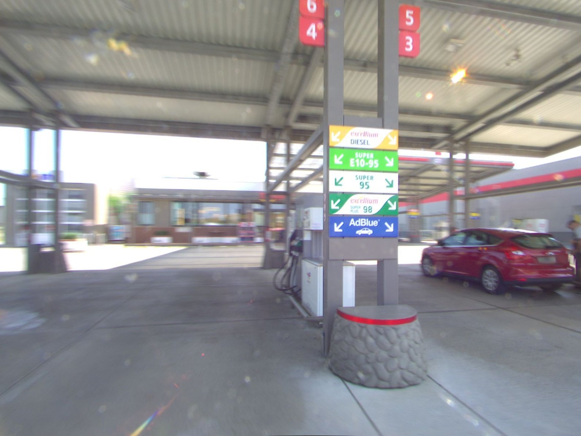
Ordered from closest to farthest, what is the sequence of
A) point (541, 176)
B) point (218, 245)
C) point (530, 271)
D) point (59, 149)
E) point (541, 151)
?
point (530, 271) < point (59, 149) < point (541, 151) < point (218, 245) < point (541, 176)

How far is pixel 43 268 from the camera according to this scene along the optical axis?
36.9ft

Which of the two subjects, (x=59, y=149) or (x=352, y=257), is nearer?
(x=352, y=257)

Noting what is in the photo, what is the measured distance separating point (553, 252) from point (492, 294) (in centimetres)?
148

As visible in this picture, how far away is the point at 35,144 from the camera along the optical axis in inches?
435

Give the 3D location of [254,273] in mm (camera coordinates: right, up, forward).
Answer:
(-1109, -1636, 11100)

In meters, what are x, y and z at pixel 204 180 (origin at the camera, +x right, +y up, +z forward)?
(-6.14, 2.60, 25.90)

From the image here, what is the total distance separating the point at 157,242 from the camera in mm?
24573

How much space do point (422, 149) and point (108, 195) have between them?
20.5 m

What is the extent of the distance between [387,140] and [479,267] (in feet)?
18.2

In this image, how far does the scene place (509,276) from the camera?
24.0 ft

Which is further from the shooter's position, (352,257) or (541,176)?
(541,176)

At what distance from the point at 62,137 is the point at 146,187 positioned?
47.4 ft

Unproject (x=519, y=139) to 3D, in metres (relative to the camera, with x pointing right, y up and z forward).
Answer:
(9.63, 3.17, 14.57)

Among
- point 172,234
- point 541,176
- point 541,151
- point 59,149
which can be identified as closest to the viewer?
point 59,149

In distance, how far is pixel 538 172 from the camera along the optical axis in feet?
106

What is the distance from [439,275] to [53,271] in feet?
38.2

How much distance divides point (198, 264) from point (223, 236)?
1238 cm

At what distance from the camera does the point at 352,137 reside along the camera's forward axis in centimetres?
416

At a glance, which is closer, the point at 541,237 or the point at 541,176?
the point at 541,237

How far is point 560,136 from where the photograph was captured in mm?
14130

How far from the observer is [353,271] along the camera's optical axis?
5.36 metres

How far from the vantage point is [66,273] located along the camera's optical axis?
1076 centimetres
